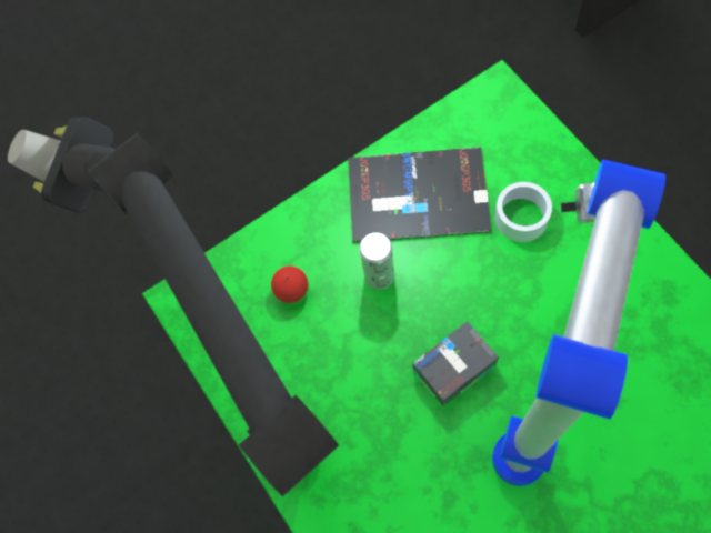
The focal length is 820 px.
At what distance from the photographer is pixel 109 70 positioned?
276.9 cm

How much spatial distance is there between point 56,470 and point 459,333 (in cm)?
145.0

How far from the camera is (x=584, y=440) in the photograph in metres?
1.306

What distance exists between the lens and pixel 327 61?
271.3 centimetres

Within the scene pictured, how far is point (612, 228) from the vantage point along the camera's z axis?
855 millimetres

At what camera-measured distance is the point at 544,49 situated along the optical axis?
8.743ft

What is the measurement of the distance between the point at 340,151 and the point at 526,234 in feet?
4.139

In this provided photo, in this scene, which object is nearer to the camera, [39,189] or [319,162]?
[39,189]

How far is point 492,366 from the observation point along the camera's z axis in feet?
4.450

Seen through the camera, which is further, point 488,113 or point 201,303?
point 488,113

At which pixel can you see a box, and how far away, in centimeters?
(454, 363), 132.1 centimeters

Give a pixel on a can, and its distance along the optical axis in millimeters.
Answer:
(377,260), 1303 millimeters

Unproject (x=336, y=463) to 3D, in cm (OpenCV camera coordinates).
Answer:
(-3.1, 31.6, 132.3)

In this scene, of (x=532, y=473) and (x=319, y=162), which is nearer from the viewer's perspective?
(x=532, y=473)

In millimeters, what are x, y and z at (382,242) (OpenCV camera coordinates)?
(43, -38, 1313)

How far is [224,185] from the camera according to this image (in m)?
2.573

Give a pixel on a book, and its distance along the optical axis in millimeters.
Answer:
(419, 194), 1475 millimeters

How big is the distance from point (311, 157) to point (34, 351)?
1.012m

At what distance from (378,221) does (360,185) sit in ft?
0.257

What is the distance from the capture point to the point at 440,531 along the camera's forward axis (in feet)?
4.177
